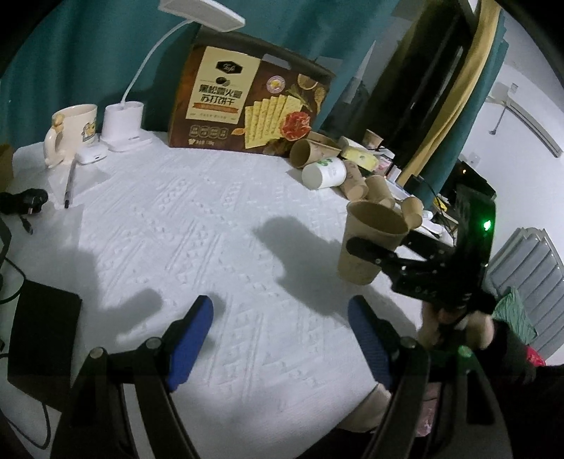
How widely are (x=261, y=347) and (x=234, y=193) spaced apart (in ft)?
0.771

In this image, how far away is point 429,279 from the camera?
15.0 cm

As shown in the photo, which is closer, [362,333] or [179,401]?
[362,333]

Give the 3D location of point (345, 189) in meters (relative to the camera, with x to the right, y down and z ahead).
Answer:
(0.151, -0.116, 0.475)

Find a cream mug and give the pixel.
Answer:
(74, 131)

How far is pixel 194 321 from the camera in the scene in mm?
92

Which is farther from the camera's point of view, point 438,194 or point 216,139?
point 438,194

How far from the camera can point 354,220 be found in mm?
209

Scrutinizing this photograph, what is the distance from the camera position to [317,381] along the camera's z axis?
0.171m

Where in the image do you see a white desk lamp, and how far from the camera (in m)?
(123, 124), 0.289 m

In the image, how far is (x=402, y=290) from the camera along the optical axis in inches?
6.45

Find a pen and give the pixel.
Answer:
[68,187]

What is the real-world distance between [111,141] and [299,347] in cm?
45.8

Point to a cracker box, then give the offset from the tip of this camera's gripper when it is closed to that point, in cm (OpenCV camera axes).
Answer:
[246,99], offset (-6.5, -31.8, 23.8)

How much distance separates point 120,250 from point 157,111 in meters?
0.405

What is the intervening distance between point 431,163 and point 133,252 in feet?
4.622

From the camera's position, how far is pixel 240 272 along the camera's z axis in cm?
23.2

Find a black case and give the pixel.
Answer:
(42,335)

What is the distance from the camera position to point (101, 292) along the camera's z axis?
0.472 ft

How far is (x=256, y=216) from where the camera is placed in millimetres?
311

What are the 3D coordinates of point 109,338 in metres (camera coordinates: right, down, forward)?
(-0.138, 0.079, 0.122)

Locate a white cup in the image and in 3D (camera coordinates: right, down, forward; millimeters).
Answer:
(324, 173), at (90, -134, 417)

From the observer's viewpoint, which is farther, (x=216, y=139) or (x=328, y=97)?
(x=328, y=97)
